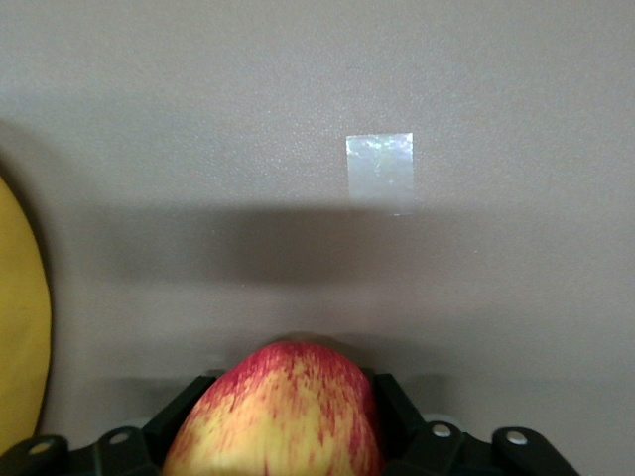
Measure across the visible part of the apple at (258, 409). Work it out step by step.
Actual span ≈ 5.8 cm
Opposite edges: (192, 409), (376, 409)
Apparent span = 376 − 192 = 184 px
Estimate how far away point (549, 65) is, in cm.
13.1
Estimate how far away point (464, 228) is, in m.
0.14
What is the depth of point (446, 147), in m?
0.14
